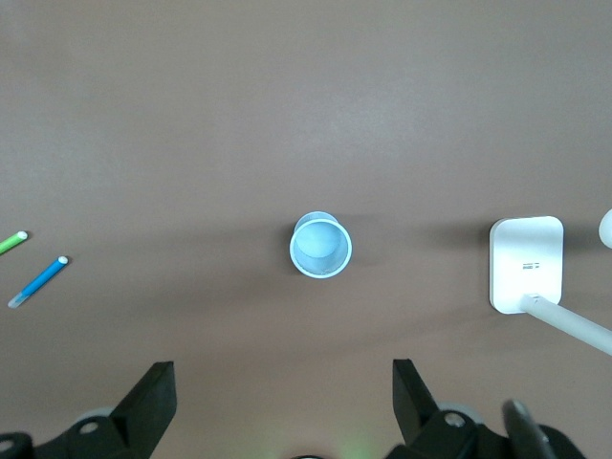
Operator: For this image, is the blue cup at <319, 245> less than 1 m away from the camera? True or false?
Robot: true
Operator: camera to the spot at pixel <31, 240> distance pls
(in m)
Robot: approximately 0.63 m
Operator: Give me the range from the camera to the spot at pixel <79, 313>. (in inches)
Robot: approximately 26 in
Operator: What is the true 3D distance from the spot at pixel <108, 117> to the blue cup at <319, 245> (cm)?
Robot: approximately 41 cm
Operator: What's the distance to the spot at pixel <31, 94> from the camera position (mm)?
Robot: approximately 594 mm
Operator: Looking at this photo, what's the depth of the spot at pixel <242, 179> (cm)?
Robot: approximately 62 cm
